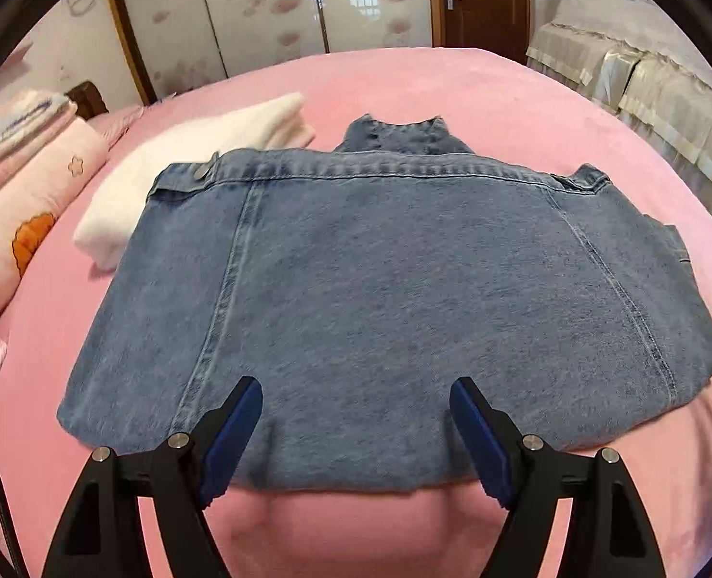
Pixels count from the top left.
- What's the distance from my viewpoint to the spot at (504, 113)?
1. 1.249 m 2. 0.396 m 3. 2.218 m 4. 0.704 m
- 2.
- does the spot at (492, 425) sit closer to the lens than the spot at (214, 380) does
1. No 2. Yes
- 2.
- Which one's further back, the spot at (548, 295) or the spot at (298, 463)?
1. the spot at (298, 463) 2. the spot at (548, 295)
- 2.
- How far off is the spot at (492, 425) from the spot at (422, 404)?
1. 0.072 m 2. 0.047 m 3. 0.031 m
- 1.
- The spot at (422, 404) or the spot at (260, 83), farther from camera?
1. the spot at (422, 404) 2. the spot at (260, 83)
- 2.
